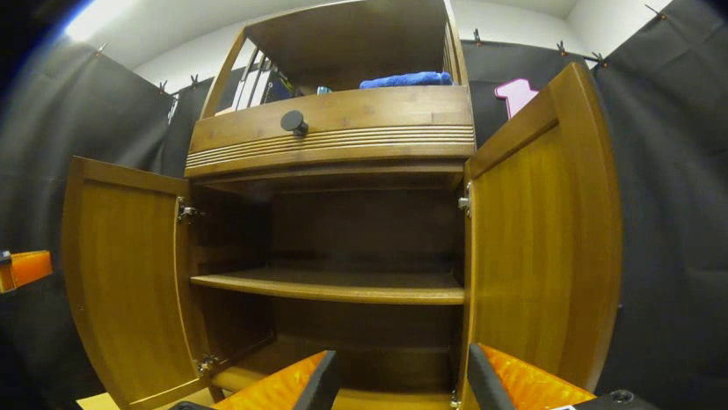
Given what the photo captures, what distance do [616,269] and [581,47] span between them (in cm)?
159.0

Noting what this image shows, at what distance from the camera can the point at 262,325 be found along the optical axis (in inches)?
24.45

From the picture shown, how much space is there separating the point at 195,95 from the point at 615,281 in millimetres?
1509

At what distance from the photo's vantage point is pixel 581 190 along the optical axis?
0.385ft

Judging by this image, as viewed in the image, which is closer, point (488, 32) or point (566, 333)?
point (566, 333)

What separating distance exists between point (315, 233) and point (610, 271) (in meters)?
0.64

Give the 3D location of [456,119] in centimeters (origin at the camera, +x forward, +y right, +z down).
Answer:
(38.2, 13.2, -14.6)

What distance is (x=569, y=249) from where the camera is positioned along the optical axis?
12.9 cm

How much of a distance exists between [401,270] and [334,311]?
0.745 ft

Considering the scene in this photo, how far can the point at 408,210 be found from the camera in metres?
0.65

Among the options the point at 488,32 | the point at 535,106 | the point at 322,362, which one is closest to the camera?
the point at 322,362

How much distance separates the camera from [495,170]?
0.864 feet

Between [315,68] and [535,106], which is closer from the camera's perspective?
[535,106]

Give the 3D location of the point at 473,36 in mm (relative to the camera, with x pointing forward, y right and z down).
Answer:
(983, 450, -872)

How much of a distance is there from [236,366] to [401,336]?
1.361ft

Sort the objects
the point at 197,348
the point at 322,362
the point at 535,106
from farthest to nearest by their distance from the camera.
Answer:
the point at 197,348, the point at 535,106, the point at 322,362

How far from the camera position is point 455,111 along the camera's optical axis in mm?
385

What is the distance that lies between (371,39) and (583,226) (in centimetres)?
74.3

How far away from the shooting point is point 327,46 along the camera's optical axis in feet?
2.20

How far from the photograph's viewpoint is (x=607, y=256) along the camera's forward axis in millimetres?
93

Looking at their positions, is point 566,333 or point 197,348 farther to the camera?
point 197,348

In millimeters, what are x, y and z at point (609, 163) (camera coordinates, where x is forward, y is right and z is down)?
(95, 115, -27)

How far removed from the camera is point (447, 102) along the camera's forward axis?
1.282ft
